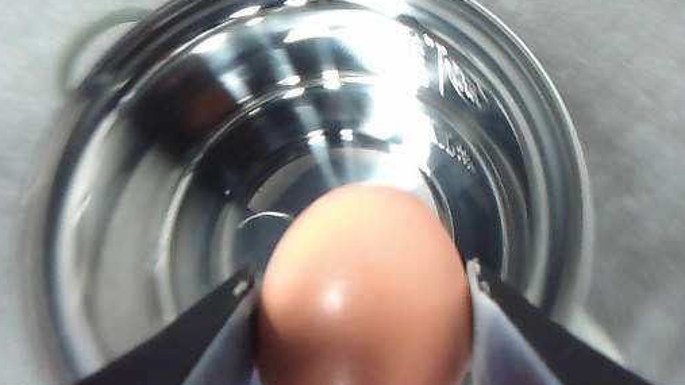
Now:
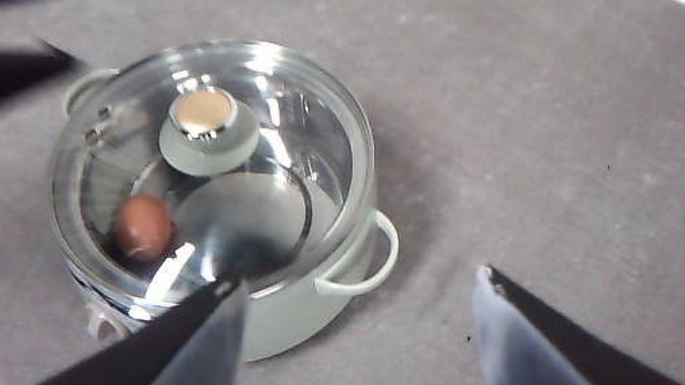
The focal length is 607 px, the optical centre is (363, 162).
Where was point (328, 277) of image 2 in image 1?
out of view
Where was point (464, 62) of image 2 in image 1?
out of view
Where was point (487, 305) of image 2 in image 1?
on the gripper
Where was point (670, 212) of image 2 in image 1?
out of view
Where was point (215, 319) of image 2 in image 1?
on the gripper
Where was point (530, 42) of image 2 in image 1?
out of view
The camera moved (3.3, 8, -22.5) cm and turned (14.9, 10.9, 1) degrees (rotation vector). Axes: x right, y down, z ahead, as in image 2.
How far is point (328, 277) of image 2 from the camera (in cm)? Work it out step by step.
Match in image 1: out of view, so can't triangulate
Estimated depth ≈ 42.5 cm
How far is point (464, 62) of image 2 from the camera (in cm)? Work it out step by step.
Match in image 1: out of view, so can't triangulate
Estimated depth ≈ 69.5 cm
